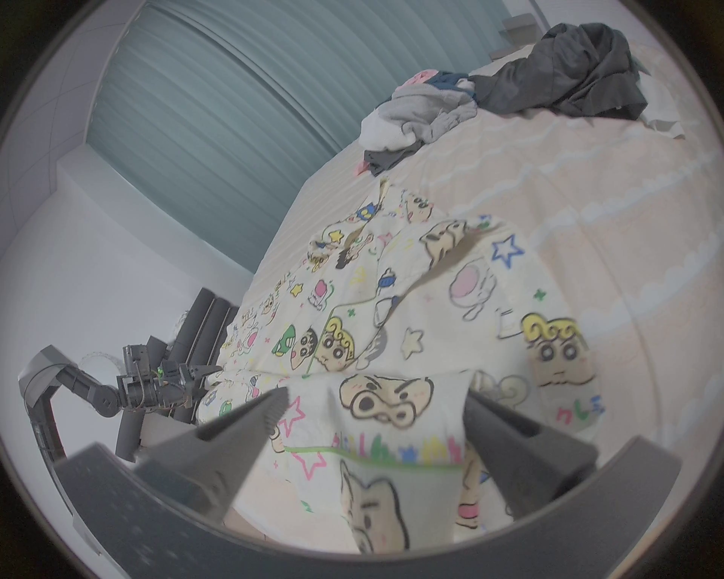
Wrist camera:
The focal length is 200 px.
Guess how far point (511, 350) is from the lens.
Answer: 9.4 centimetres.
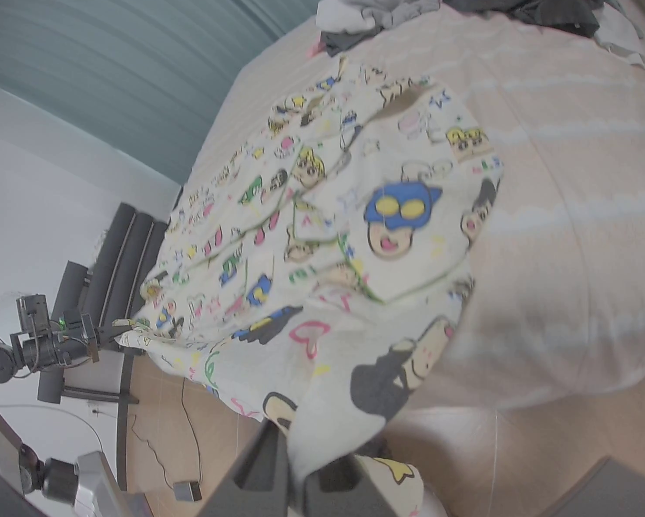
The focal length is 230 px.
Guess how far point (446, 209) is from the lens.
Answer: 14.6 centimetres.
